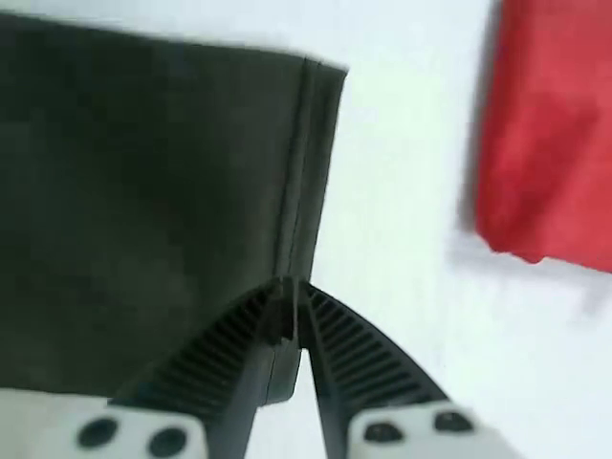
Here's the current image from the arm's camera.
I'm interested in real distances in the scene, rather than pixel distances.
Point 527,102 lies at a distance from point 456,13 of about 57 mm.
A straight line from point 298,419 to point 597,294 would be 161 mm long.
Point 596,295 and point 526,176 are 78 mm apart.
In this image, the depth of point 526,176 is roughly 194 mm.
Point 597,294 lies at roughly 218 mm from the camera.
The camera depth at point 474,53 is 212 mm.
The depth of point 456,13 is 210 mm.
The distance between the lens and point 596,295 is 218 mm.
